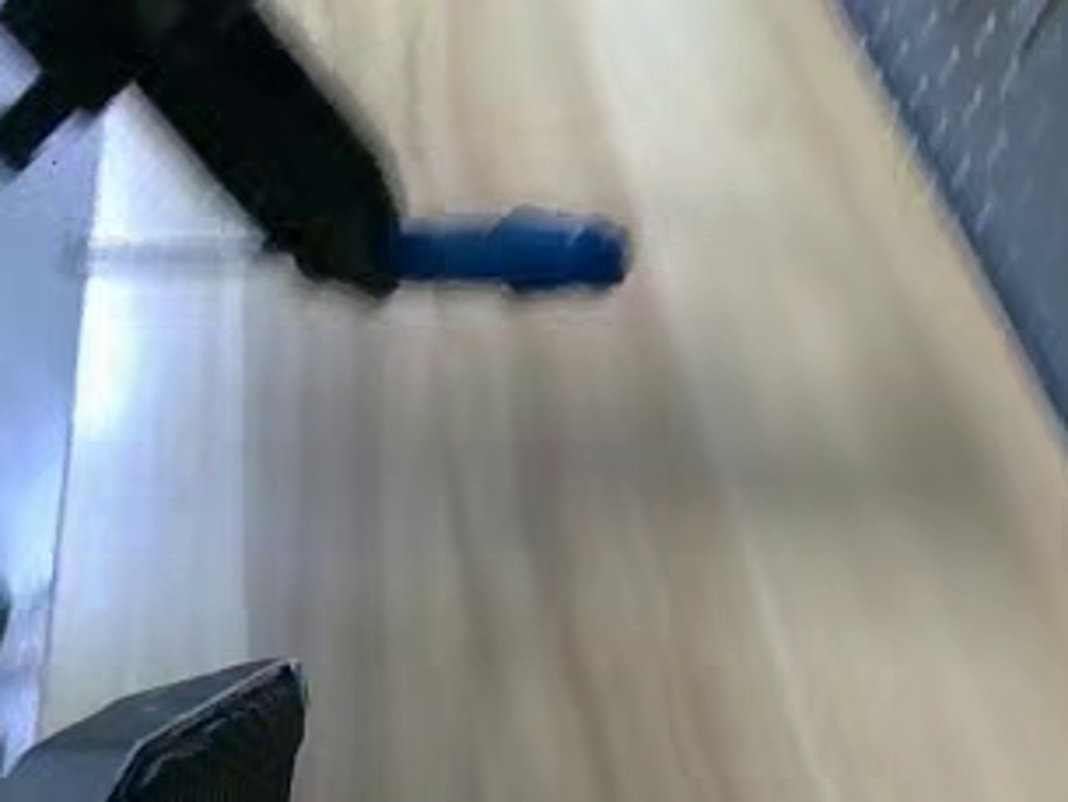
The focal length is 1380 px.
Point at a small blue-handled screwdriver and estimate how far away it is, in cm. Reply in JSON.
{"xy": [534, 250], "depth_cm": 33.9}
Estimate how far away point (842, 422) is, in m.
0.406
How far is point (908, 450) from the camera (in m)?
0.398
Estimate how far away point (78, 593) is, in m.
0.370
